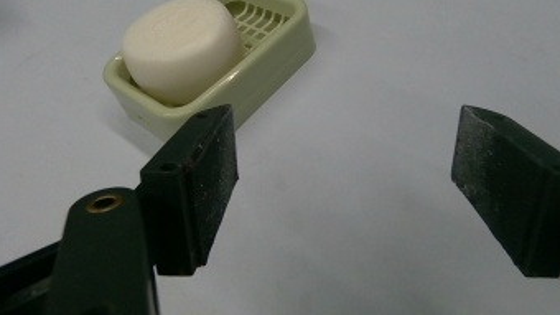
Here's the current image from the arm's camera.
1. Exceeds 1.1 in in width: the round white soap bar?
Yes
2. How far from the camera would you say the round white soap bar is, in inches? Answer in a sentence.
The round white soap bar sits about 8 in away.
